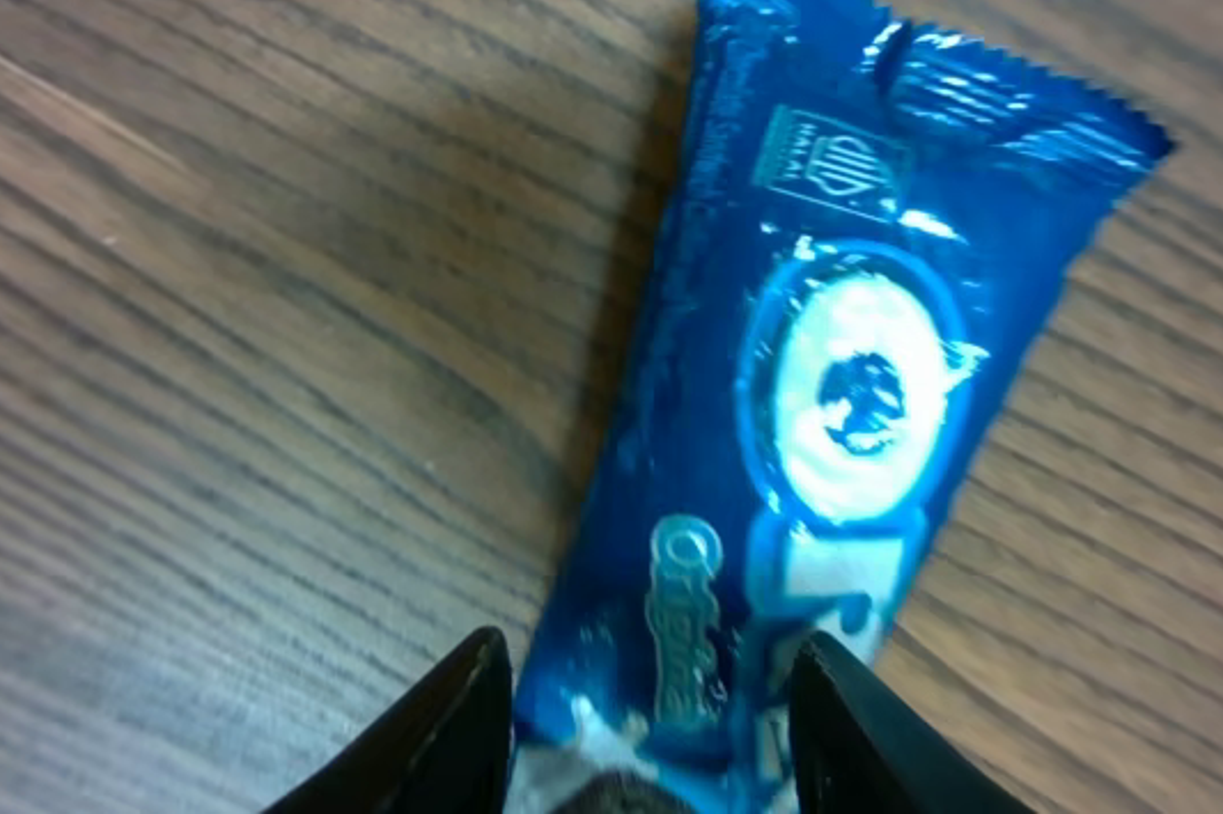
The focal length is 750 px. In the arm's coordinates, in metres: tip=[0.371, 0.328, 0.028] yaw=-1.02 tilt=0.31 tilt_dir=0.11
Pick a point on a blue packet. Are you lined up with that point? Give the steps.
Blue packet: at (907, 168)
Where the gripper would land: (645, 671)
Error right in the picture ≈ 0.029 m
Error up in the picture ≈ 0.063 m
Picture right, in the arm's axes = (cos(yaw), sin(yaw)) = (cos(-1.02), sin(-1.02)) = (0.523, -0.852)
Picture up, in the arm's axes = (-sin(yaw), cos(yaw)) = (0.852, 0.523)
Move = error right × picture right + error up × picture up = 0.029 × (0.523, -0.852) + 0.063 × (0.852, 0.523) = (0.069, 0.008) m
Target = tip + move = (0.371, 0.328) + (0.069, 0.008) = (0.440, 0.336) m
Distance to move = √(0.069² + 0.008²) = 0.069 m
Lined up (within 0.02 m)? 0.069 ≥ 0.02, so no
